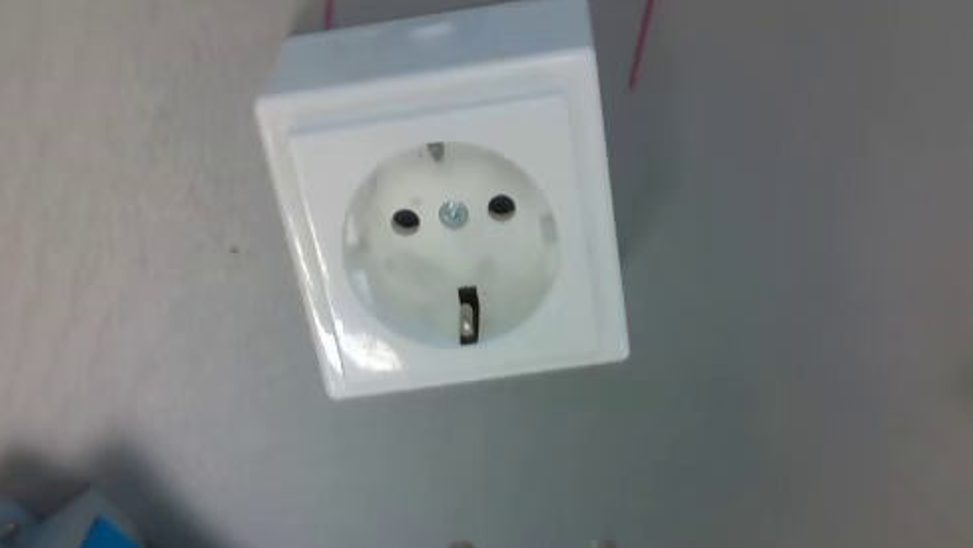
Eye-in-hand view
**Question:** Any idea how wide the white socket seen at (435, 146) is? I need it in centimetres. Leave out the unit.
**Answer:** 5.9

